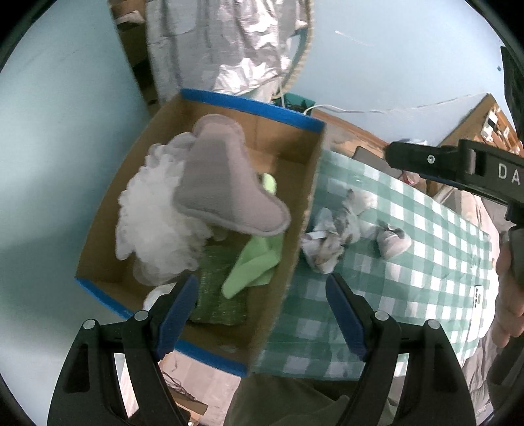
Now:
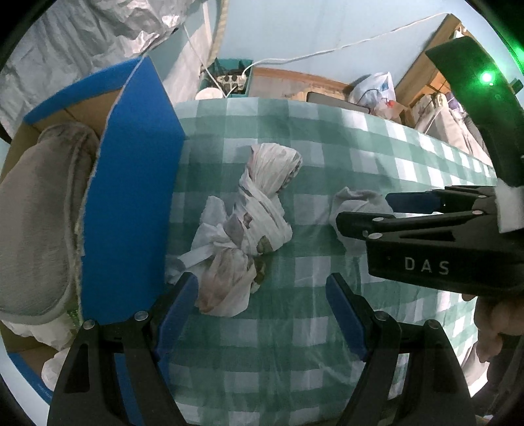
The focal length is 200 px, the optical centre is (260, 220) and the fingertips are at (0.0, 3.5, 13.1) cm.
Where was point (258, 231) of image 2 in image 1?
[350, 230]
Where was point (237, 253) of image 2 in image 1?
[338, 238]
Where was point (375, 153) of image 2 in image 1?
[403, 208]
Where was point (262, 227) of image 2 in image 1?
[352, 229]
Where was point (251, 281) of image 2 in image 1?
[337, 257]
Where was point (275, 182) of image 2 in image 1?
[360, 210]
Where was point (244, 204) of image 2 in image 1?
[345, 215]
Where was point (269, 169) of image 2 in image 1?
[359, 203]
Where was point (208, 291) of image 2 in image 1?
[321, 254]
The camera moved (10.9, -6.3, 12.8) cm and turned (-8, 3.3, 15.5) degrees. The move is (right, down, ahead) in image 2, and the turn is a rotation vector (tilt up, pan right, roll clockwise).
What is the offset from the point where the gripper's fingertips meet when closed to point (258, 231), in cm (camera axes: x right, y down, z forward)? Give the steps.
In image 1: (350, 230)
Lens distortion: too large to triangulate
Estimated depth ≈ 14.2 cm
Right of the camera = (x − centre x) × depth / focal length = (258 − 260) × 14.2 / 200 = -0.1 cm
Down from the camera = (y − centre y) × depth / focal length = (231 − 220) × 14.2 / 200 = 0.8 cm
From the fingertips = (right, down, depth) − fingertips = (-0.1, 0.8, 14.2) − (0.0, 3.5, 13.1) = (-0.1, -2.7, 1.1) cm
Between the fingers? no
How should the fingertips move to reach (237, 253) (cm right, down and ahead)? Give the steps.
In image 1: (338, 238)
Lens distortion: too large to triangulate
Estimated depth ≈ 14.2 cm
Right of the camera = (x − centre x) × depth / focal length = (237 − 260) × 14.2 / 200 = -1.6 cm
Down from the camera = (y − centre y) × depth / focal length = (253 − 220) × 14.2 / 200 = 2.3 cm
From the fingertips = (right, down, depth) − fingertips = (-1.6, 2.3, 14.2) − (0.0, 3.5, 13.1) = (-1.6, -1.2, 1.1) cm
Between the fingers? maybe
